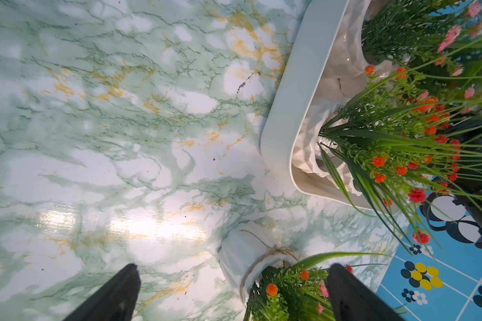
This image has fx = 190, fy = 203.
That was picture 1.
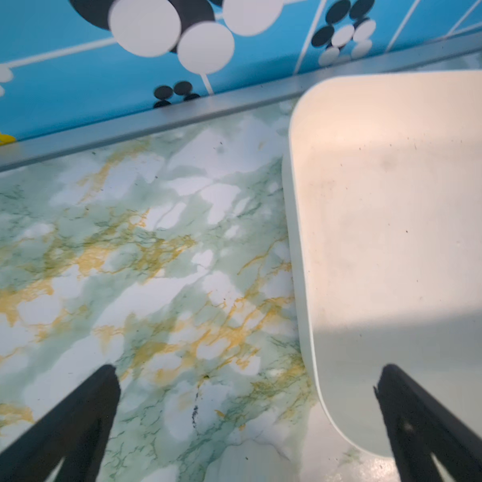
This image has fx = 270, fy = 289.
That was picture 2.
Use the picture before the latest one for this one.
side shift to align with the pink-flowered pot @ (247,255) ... Right: 0.023 m.
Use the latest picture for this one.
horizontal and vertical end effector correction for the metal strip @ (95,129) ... Left: 0.154 m, up: 0.046 m.
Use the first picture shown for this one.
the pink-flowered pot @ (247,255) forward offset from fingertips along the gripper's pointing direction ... 0.116 m.
